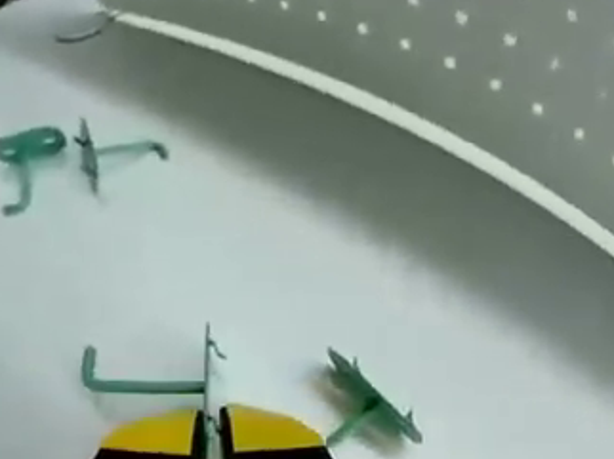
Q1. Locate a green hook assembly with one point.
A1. <143, 387>

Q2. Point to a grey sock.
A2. No grey sock in view

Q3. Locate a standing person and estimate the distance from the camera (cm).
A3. No standing person visible

